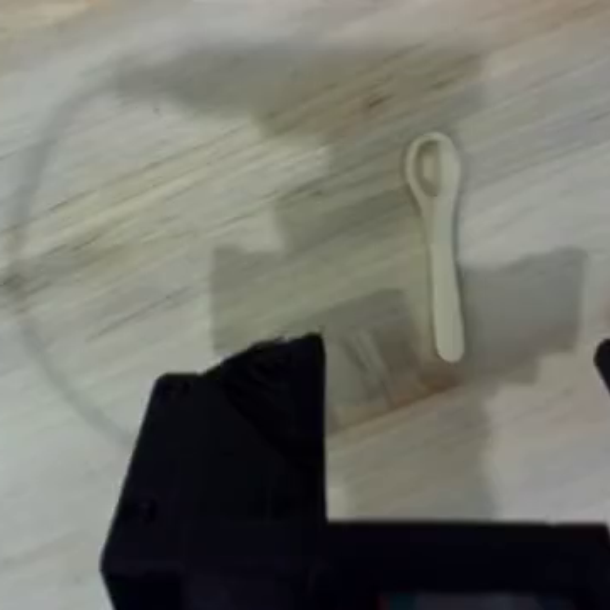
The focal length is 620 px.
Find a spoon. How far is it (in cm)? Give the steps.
Location: (436, 238)
Edge pixels: (432, 132), (436, 353)
Size in the image = √((436 − 432)² + (353 − 132)²) = 221 px
Actual size ≈ 10.7 cm
Depth = focal length × actual size ÷ size in the image = 620 × 10.7 ÷ 221 = 30.0 cm
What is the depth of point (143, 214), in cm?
29.1
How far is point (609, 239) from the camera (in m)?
0.306
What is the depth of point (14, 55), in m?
0.274
